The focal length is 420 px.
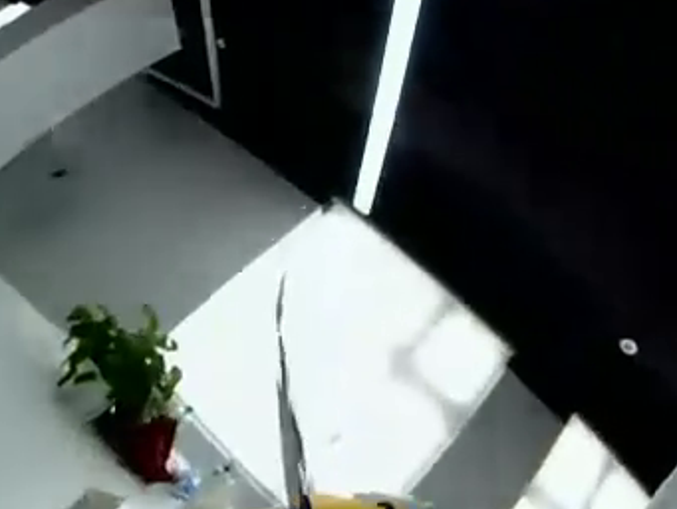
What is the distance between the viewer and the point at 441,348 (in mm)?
2728

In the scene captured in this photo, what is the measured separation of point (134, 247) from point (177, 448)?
4.681 ft

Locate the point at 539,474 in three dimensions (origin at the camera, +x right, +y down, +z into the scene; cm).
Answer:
(138.2, 137.9, 227.9)

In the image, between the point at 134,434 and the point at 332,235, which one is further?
the point at 332,235

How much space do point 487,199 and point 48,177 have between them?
3349 millimetres

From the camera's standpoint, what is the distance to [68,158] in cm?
297.5

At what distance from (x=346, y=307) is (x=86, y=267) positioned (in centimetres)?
185.2

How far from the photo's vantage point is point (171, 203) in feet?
9.646

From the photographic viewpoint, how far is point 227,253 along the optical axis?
9.289 ft

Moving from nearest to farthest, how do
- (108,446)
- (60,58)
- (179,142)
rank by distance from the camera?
(108,446), (60,58), (179,142)

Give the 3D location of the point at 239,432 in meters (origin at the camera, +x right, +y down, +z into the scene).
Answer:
(-0.581, 1.060, 2.307)

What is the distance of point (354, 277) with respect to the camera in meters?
2.891

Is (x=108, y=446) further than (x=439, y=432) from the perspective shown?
No

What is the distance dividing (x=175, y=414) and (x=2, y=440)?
0.685 meters

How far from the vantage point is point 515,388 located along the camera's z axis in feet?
8.501

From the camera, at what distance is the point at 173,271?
269.8cm

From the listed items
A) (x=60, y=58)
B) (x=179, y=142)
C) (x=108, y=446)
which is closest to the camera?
(x=108, y=446)

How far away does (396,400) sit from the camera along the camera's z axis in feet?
8.267

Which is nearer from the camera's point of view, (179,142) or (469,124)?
(469,124)

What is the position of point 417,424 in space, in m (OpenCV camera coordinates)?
(0.522, 1.045, 2.460)

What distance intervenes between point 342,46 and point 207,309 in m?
1.936

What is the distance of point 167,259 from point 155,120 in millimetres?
1436

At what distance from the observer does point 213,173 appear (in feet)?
10.286
